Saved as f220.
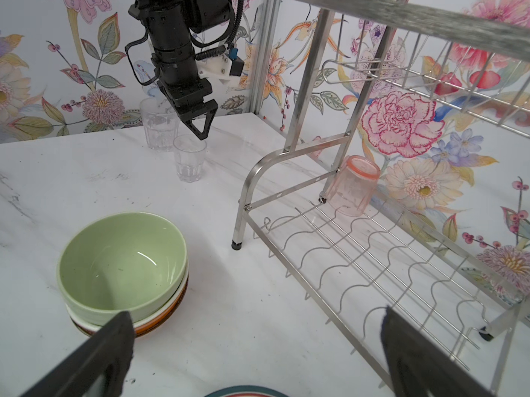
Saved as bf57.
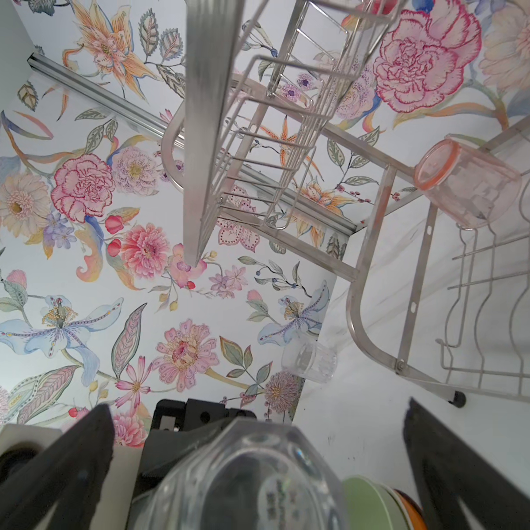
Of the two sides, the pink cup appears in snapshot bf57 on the right.
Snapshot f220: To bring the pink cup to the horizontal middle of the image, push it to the left.
